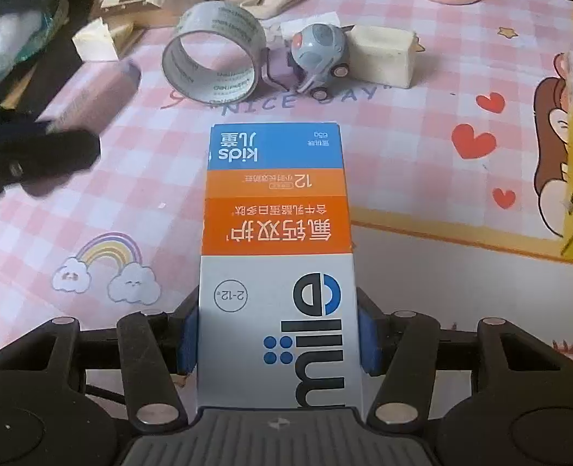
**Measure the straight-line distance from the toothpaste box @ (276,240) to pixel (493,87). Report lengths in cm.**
26.8 centimeters

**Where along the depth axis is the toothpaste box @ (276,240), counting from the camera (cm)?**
12.9 centimeters

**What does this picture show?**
A black gripper is positioned around a white, orange and blue box on a pink and white tablecloth with hearts and rainbows, with a grey ring and other small objects behind it.

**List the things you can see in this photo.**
Toothpaste box, black gripper fingers, grey ring, small toy-like blocks, patterned tablecloth

